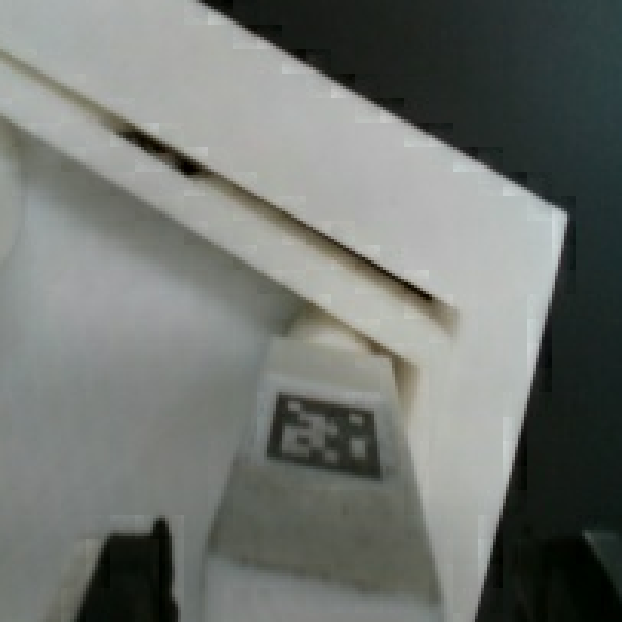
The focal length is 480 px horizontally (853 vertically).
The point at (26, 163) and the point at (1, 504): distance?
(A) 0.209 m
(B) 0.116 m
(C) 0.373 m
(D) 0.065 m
(D)
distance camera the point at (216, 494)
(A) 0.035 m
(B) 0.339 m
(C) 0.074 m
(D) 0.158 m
(D)
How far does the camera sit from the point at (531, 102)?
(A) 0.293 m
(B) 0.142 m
(B)
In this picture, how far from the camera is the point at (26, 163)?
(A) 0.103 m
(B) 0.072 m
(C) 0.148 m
(C)
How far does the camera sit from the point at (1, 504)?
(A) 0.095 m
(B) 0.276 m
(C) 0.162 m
(C)
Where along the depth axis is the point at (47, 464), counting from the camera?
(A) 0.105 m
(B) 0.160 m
(B)
